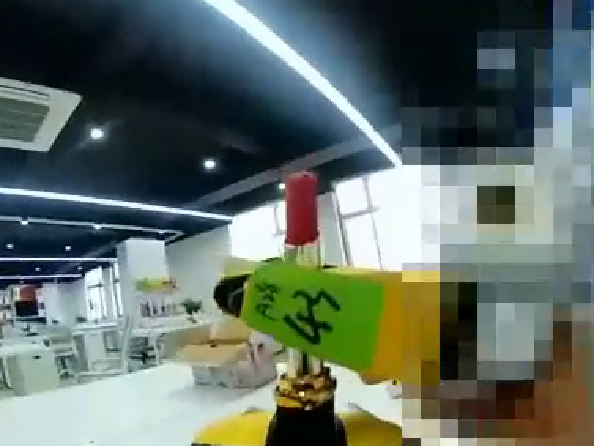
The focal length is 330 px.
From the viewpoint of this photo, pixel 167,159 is 4.14 m away.
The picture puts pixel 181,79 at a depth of 2.73 m.
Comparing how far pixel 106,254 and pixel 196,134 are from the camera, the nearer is pixel 196,134.
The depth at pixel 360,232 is 5.22 m.
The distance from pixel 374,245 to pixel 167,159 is 3.28 m.
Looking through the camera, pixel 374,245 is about 5.05 m away.
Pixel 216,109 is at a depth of 3.37 m.
